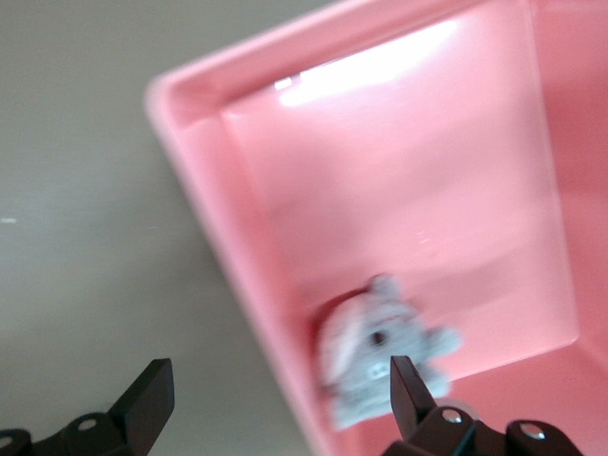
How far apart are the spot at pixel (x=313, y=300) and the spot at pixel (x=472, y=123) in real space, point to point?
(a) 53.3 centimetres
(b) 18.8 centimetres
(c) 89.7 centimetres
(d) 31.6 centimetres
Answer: (b) 18.8 centimetres
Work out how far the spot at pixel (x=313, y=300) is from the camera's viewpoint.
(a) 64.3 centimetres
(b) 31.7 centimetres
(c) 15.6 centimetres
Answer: (b) 31.7 centimetres
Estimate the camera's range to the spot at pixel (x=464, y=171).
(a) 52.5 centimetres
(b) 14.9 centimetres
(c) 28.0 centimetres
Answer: (c) 28.0 centimetres
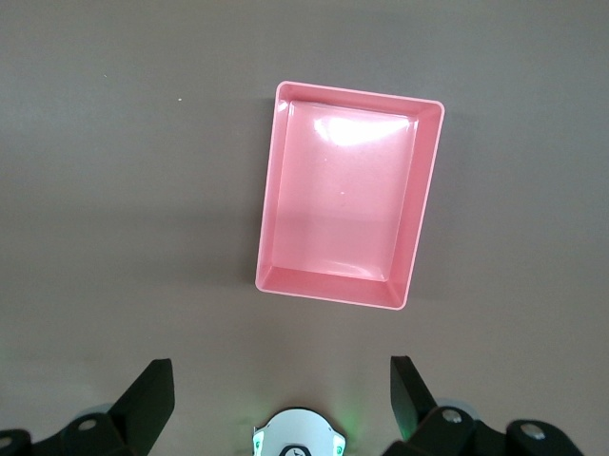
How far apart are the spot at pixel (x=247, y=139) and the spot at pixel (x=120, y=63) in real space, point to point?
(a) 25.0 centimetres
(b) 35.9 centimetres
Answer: (a) 25.0 centimetres
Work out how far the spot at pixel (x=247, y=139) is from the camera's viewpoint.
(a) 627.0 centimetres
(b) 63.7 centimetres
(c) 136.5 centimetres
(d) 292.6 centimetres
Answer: (b) 63.7 centimetres
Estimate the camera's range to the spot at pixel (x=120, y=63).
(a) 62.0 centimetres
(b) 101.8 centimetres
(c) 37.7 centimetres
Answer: (a) 62.0 centimetres
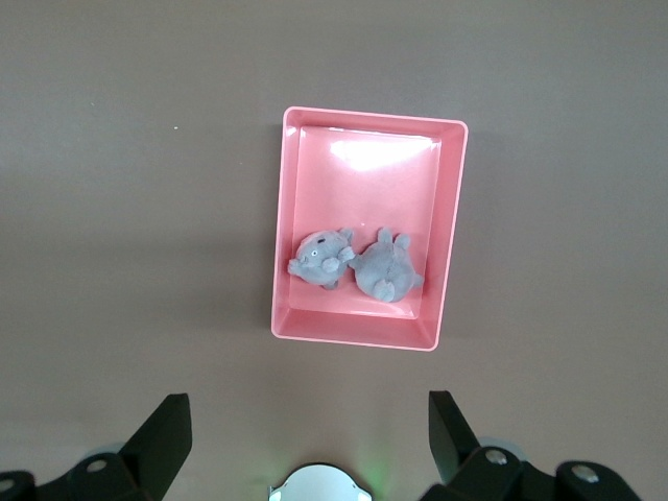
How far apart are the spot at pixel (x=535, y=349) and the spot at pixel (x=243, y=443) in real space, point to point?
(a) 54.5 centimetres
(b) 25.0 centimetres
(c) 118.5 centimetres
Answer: (a) 54.5 centimetres
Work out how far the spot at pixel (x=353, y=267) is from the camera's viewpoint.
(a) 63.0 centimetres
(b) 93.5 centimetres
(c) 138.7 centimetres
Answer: (a) 63.0 centimetres
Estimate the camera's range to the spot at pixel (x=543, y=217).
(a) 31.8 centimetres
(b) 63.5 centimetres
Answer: (b) 63.5 centimetres
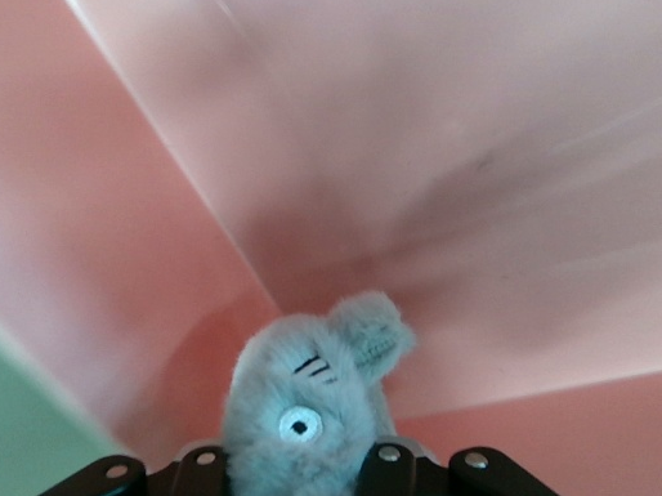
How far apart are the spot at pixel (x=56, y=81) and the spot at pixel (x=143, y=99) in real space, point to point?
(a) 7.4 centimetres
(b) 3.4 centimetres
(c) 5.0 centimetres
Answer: (b) 3.4 centimetres
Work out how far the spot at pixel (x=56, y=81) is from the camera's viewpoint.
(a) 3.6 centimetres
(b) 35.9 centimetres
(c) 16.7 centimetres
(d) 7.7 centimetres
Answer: (c) 16.7 centimetres
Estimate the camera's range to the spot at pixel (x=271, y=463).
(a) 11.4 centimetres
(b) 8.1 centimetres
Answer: (a) 11.4 centimetres
